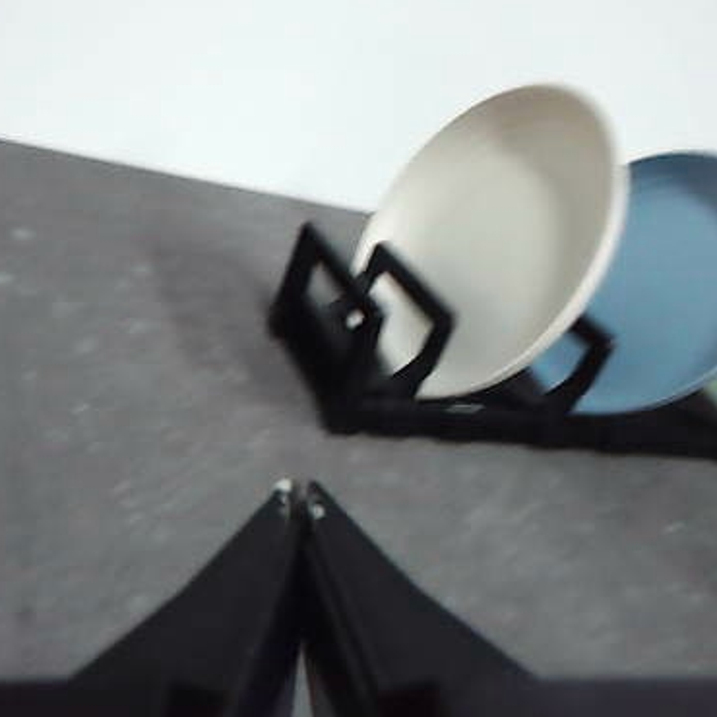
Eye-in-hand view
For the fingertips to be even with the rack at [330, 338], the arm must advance 0.356 m.
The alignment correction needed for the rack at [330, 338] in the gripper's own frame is 0.018 m to the right and 0.107 m down.
